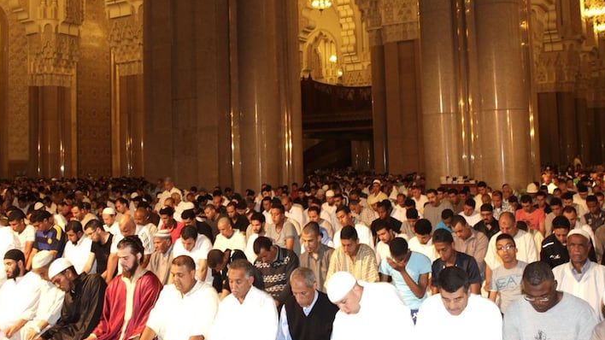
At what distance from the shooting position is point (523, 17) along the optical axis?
411 inches

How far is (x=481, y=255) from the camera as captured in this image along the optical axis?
6.43 metres

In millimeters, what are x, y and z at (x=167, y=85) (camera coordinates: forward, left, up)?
(12222, 2450, 1520)

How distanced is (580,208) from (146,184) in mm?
7368

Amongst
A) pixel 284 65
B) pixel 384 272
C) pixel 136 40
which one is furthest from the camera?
pixel 136 40

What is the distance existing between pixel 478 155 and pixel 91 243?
5.83 meters

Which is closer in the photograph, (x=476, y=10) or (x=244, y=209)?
(x=244, y=209)

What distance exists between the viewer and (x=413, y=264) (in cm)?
546

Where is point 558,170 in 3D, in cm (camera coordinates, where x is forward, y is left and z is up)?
(1973, -708, -1)

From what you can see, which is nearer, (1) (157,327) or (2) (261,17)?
(1) (157,327)

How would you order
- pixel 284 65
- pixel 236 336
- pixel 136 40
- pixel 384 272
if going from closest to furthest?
pixel 236 336 < pixel 384 272 < pixel 284 65 < pixel 136 40

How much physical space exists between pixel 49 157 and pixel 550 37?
15.9 metres

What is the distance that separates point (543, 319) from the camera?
3767mm

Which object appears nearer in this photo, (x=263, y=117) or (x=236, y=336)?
(x=236, y=336)

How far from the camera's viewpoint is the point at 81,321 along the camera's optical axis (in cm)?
542

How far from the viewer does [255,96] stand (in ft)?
39.1

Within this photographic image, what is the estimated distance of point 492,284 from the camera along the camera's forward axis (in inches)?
205

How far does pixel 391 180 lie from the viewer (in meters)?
14.3

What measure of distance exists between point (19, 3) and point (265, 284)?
19871mm

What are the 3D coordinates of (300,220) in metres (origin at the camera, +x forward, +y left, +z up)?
(8.47, 0.03, -0.63)

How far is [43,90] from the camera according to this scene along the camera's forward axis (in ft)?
71.4

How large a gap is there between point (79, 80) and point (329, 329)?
21.6 m

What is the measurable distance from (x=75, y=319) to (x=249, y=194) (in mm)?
5410
